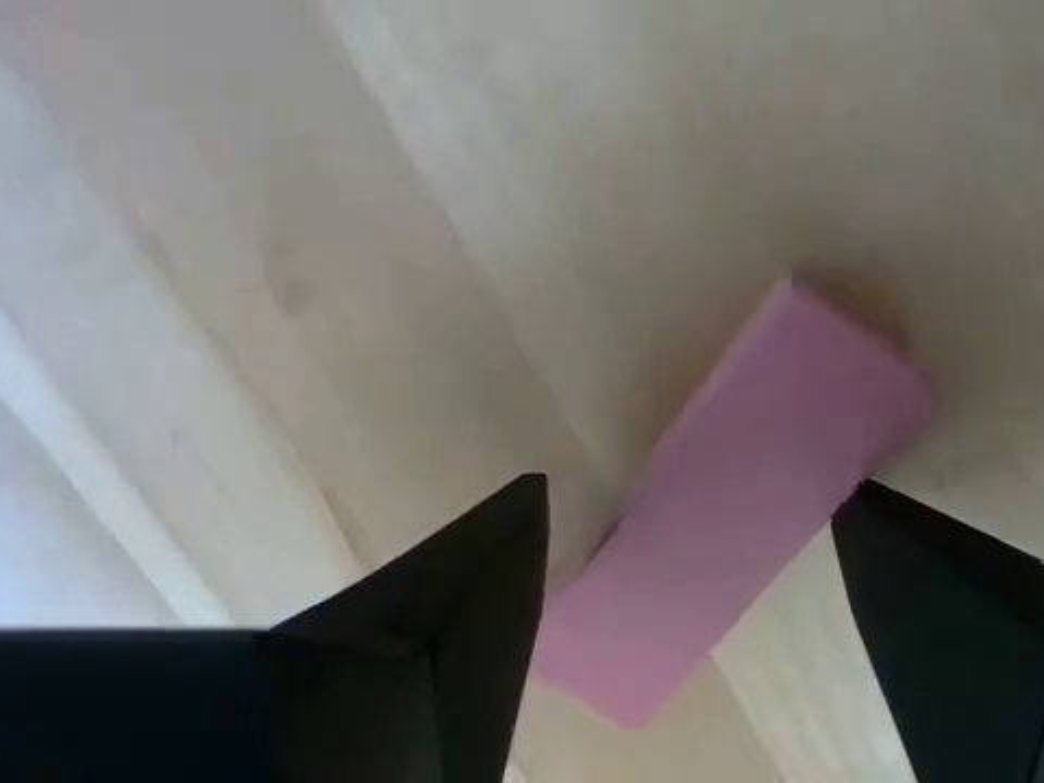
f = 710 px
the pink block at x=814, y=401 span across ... 26mm
